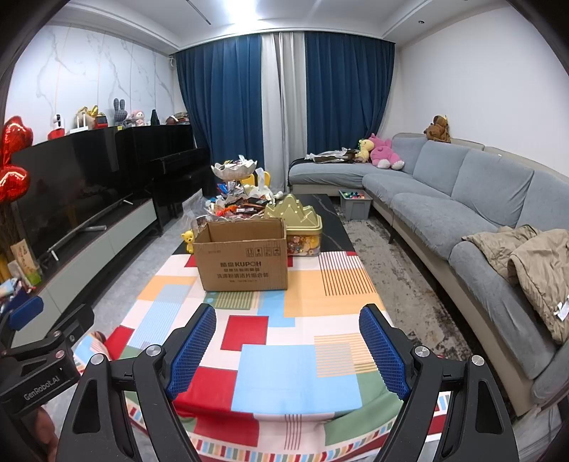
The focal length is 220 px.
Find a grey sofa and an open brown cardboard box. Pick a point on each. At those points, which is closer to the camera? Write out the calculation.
Grey sofa: pixel (462, 199), depth ≈ 123.1 cm
Open brown cardboard box: pixel (245, 256), depth ≈ 52.1 cm
Comparison: 52.1 < 123.1
Closer: open brown cardboard box
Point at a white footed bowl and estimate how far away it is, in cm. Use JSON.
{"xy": [234, 169], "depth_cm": 81.1}
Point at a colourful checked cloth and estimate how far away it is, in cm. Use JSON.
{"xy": [302, 355], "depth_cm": 39.9}
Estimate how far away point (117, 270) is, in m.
1.33
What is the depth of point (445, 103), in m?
1.47
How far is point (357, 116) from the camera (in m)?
2.47
